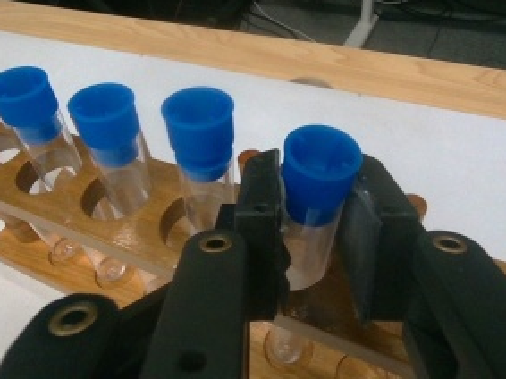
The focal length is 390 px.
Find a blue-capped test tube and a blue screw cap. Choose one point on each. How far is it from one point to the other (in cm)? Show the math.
Blue-capped test tube: pixel (20, 92), depth ≈ 11.0 cm
Blue screw cap: pixel (102, 106), depth ≈ 10.2 cm
Offset across the image ≈ 2.7 cm
Depth offset = 11.0 - 10.2 = 0.8 cm
Straight-line distance = sqrt(offset across the image^2 + depth offset^2) = sqrt(2.7^2 + 0.8^2) = 2.8 cm
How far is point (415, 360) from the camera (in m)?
0.070
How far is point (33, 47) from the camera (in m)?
0.382
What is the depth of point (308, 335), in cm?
8.5
